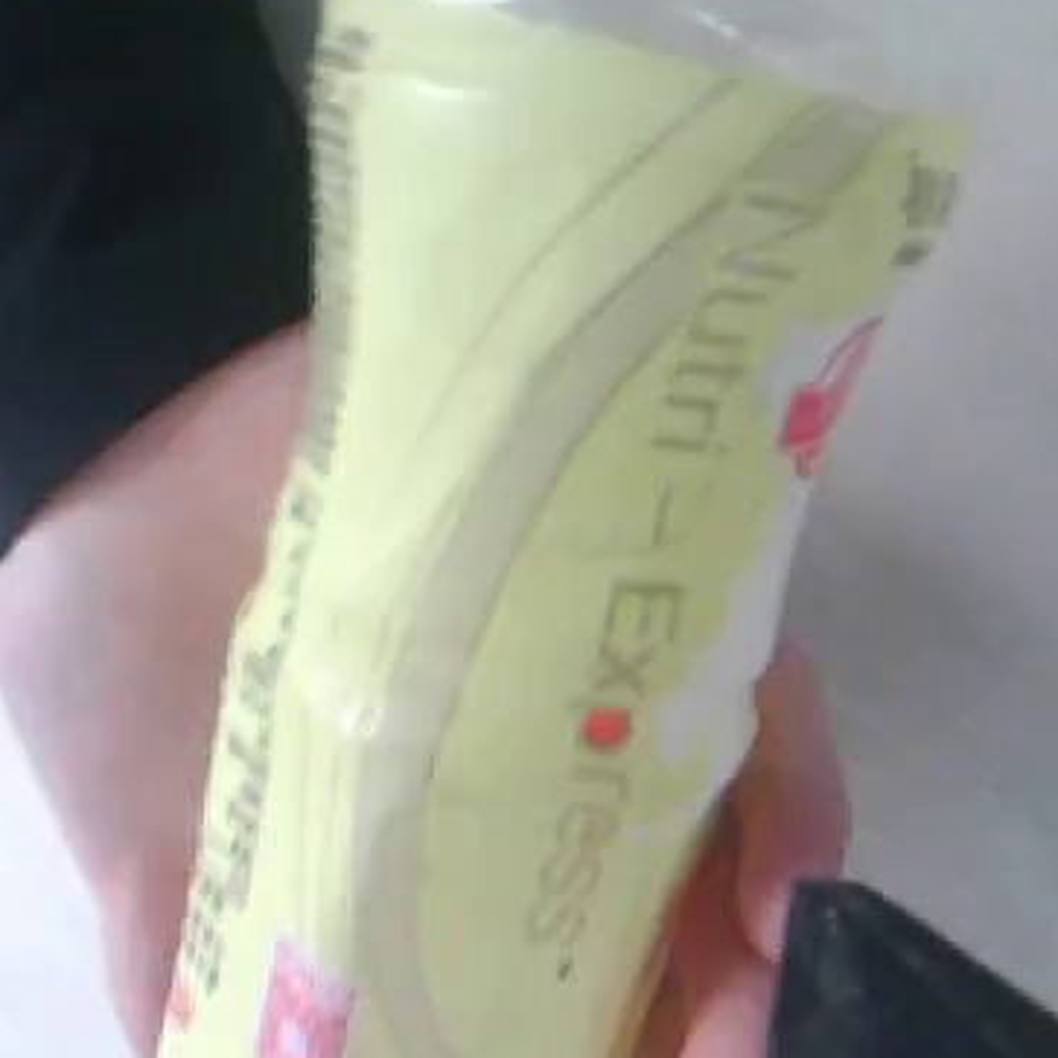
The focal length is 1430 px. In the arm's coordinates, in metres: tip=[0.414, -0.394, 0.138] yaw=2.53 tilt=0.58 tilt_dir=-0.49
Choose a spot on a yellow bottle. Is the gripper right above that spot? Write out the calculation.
Yellow bottle: at (526, 721)
Going straight down, the gripper lands at: (498, 814)
Error right in the image ≈ 0.001 m
Error up in the image ≈ 0.011 m
Image right, in the arm's axes = (cos(yaw), sin(yaw)) = (cos(2.53), sin(2.53)) = (-0.819, 0.574)
Image up, in the arm's axes = (-sin(yaw), cos(yaw)) = (-0.574, -0.819)
Move = error right · image right + error up · image up = 0.001 · (-0.819, 0.574) + 0.011 · (-0.574, -0.819) = (-0.007, -0.008) m
Goal = tip + move = (0.414, -0.394) + (-0.007, -0.008) = (0.407, -0.402) m
Length of the move = √((-0.007)² + (-0.008)²) = 0.011 m
Lined up (within 0.02 m)? 0.011 < 0.02, so yes
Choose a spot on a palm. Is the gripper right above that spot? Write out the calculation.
Palm: at (120, 695)
Going straight down, the gripper lands at: (498, 814)
Error right in the image ≈ -0.072 m
Error up in the image ≈ -0.020 m, ignoring height (the point only appears above the landing spot because of the viewpoint)
Image right, in the arm's axes = (cos(yaw), sin(yaw)) = (cos(2.53), sin(2.53)) = (-0.819, 0.574)
Image up, in the arm's axes = (-sin(yaw), cos(yaw)) = (-0.574, -0.819)
Move = error right · image right + error up · image up = -0.072 · (-0.819, 0.574) + (-0.020) · (-0.574, -0.819) = (0.070, -0.025) m
Goal = tip + move = (0.414, -0.394) + (0.070, -0.025) = (0.484, -0.419) m
Length of the move = √(0.070² + (-0.025)²) = 0.074 m
Lined up (within 0.02 m)? 0.074 ≥ 0.02, so no
